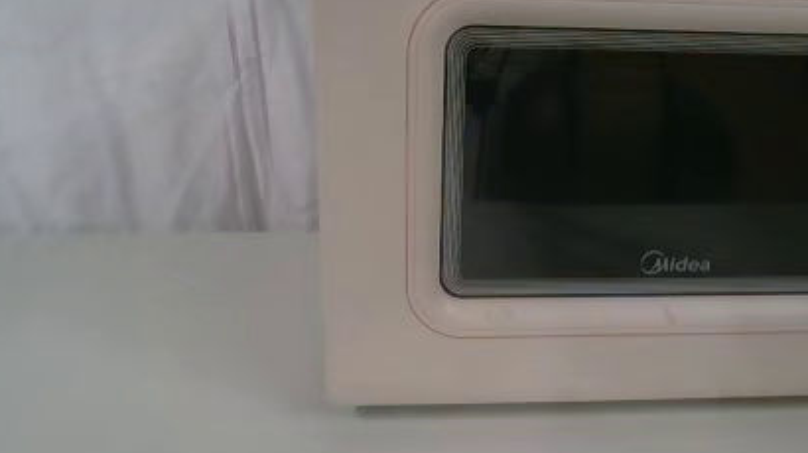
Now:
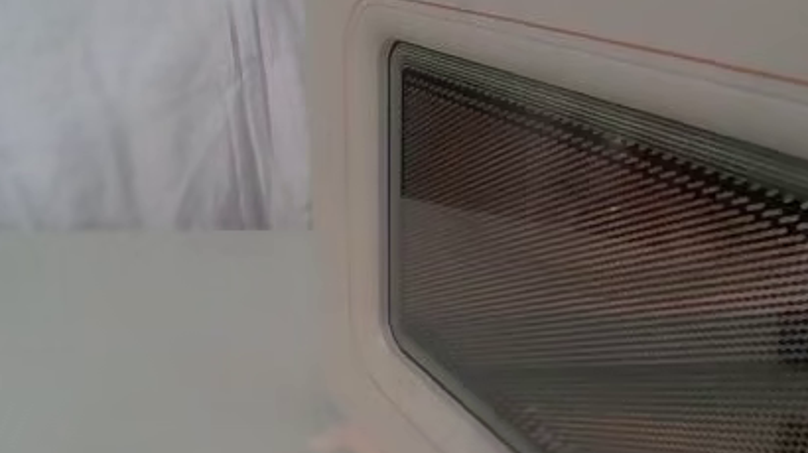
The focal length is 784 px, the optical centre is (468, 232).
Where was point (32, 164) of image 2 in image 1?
[30, 167]
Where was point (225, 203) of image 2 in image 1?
[223, 205]
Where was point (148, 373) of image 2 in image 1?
[148, 374]
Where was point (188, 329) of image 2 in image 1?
[188, 331]
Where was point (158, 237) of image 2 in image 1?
[157, 239]
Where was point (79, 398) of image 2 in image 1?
[79, 400]
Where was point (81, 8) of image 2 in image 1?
[79, 11]
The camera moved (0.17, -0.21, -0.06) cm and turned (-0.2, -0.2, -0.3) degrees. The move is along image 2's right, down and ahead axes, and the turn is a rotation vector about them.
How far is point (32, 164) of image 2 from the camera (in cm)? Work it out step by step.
In image 1: (30, 167)
Lens distortion: small
With the camera's turn undone = (30, 167) rotated by (0.2, 0.2, 0.3) degrees = (34, 162)
Shift in x = 34 - 32 = 2 px, too small to triangulate
Depth ≈ 67.1 cm
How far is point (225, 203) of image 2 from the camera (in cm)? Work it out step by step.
In image 1: (223, 205)
Lens distortion: small
With the camera's turn undone = (223, 205) rotated by (0.2, 0.2, 0.3) degrees = (226, 201)
Shift in y = 201 - 203 = -2 px, too small to triangulate
Depth ≈ 69.9 cm
